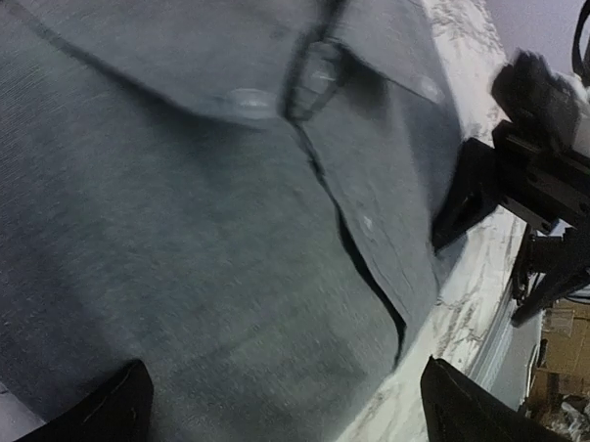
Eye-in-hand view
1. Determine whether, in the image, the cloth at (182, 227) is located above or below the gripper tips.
Above
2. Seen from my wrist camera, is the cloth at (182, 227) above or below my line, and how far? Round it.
Up by 4 centimetres
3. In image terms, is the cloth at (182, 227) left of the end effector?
Yes
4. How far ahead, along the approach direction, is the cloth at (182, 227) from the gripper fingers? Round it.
3 centimetres
